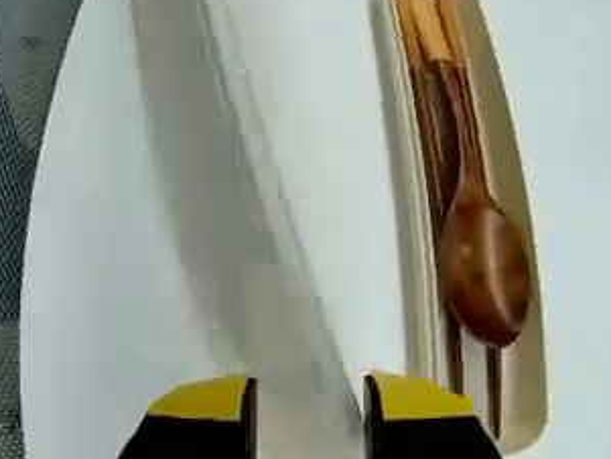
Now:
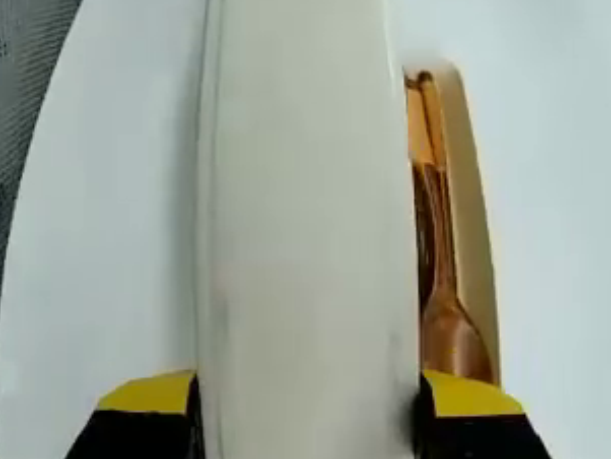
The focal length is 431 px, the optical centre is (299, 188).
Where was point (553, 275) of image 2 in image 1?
[588, 178]
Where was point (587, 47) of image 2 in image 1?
out of view
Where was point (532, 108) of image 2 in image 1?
[552, 20]
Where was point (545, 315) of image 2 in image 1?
[583, 219]
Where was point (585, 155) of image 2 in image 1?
[610, 66]
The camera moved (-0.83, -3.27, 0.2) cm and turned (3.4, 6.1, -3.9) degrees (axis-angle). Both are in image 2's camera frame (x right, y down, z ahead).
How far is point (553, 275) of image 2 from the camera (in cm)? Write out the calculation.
Same point in image 1: (588, 178)
Lens distortion: too large to triangulate
Depth by eye ≈ 21.3 cm
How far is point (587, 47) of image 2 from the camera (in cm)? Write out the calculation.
Same point in image 1: out of view, so can't triangulate
Depth by eye ≈ 31.2 cm
